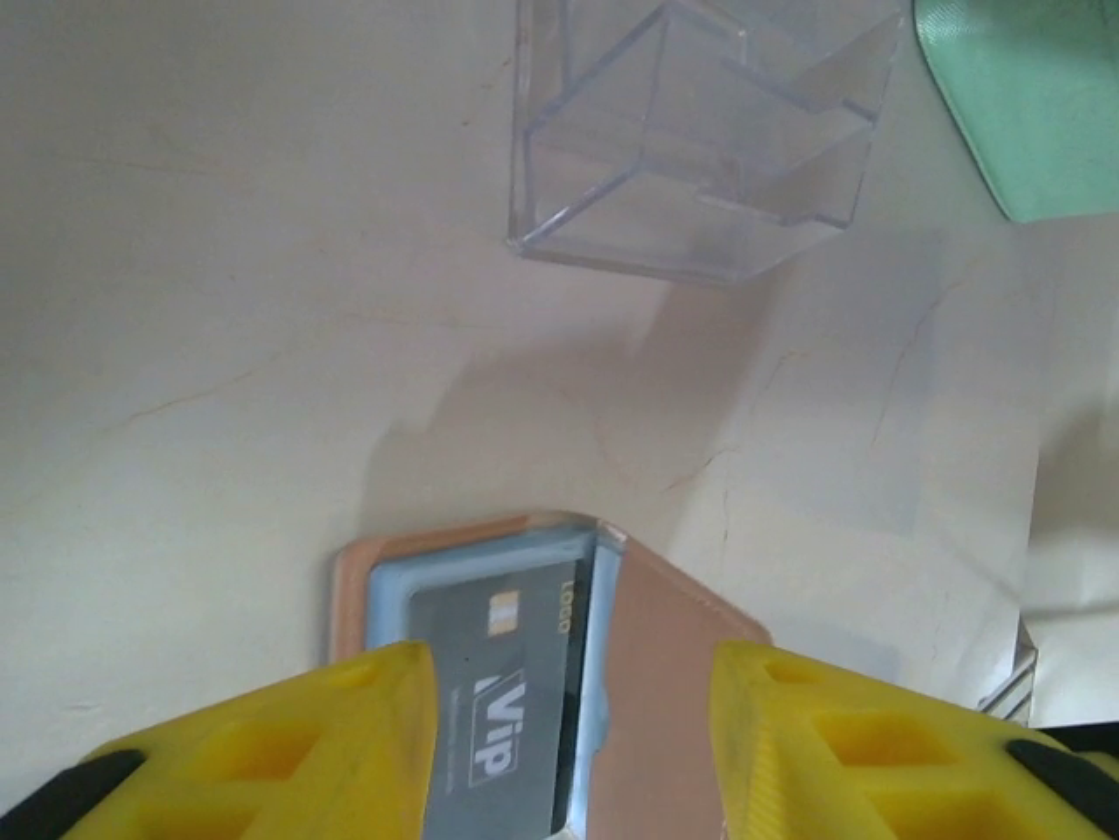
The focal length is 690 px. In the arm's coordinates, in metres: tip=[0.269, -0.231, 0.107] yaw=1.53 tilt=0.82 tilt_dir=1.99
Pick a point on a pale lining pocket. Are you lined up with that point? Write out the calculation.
Pale lining pocket: pixel (394, 587)
Going straight down, the gripper lands at: (303, 539)
Offset right in the picture: about 0.013 m
Offset up in the picture: about -0.009 m
Picture right, in the arm's axes = (cos(yaw), sin(yaw)) = (cos(1.53), sin(1.53)) = (0.041, 0.999)
Picture up, in the arm's axes = (-sin(yaw), cos(yaw)) = (-0.999, 0.041)
Move = offset right * picture right + offset up * picture up = 0.013 * (0.041, 0.999) + (-0.009) * (-0.999, 0.041) = (0.010, 0.013) m
Target = tip + move = (0.269, -0.231) + (0.010, 0.013) = (0.279, -0.218) m
Length of the move = sqrt(0.010^2 + 0.013^2) = 0.016 m
Lined up (within 0.02 m)? 0.016 < 0.02, so yes
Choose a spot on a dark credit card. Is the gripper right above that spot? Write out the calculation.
Dark credit card: pixel (499, 702)
Going straight down, the gripper lands at: (303, 539)
Offset right in the picture: about 0.034 m
Offset up in the picture: about -0.042 m
Picture right, in the arm's axes = (cos(yaw), sin(yaw)) = (cos(1.53), sin(1.53)) = (0.041, 0.999)
Picture up, in the arm's axes = (-sin(yaw), cos(yaw)) = (-0.999, 0.041)
Move = offset right * picture right + offset up * picture up = 0.034 * (0.041, 0.999) + (-0.042) * (-0.999, 0.041) = (0.043, 0.032) m
Target = tip + move = (0.269, -0.231) + (0.043, 0.032) = (0.312, -0.199) m
Length of the move = sqrt(0.043^2 + 0.032^2) = 0.054 m
Lined up (within 0.02 m)? 0.054 >= 0.02, so no
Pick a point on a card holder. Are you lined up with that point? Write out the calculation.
Card holder: pixel (674, 685)
Going straight down, the gripper lands at: (303, 539)
Offset right in the picture: about 0.060 m
Offset up in the picture: about -0.035 m
Picture right, in the arm's axes = (cos(yaw), sin(yaw)) = (cos(1.53), sin(1.53)) = (0.041, 0.999)
Picture up, in the arm's axes = (-sin(yaw), cos(yaw)) = (-0.999, 0.041)
Move = offset right * picture right + offset up * picture up = 0.060 * (0.041, 0.999) + (-0.035) * (-0.999, 0.041) = (0.037, 0.059) m
Target = tip + move = (0.269, -0.231) + (0.037, 0.059) = (0.306, -0.172) m
Length of the move = sqrt(0.037^2 + 0.059^2) = 0.070 m
Lined up (within 0.02 m)? 0.070 >= 0.02, so no
